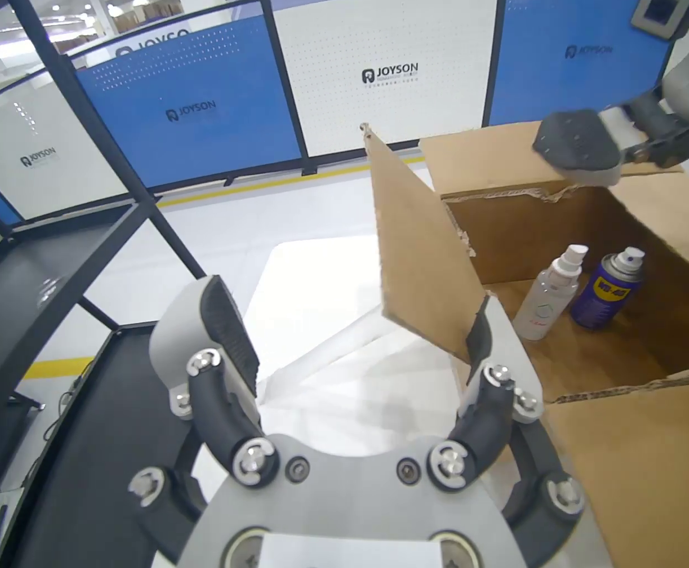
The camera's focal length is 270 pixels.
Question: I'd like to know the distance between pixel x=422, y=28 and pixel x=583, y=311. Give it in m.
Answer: Roughly 2.15 metres.

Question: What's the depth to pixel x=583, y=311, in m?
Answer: Roughly 0.31 metres.

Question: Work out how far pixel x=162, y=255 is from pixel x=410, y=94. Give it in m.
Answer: Roughly 2.10 metres.

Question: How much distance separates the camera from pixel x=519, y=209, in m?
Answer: Roughly 0.31 metres.

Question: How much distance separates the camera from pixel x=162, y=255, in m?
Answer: Roughly 1.77 metres.

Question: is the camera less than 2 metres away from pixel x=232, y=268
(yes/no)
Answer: Yes.

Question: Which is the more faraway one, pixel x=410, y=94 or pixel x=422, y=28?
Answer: Pixel x=410, y=94.

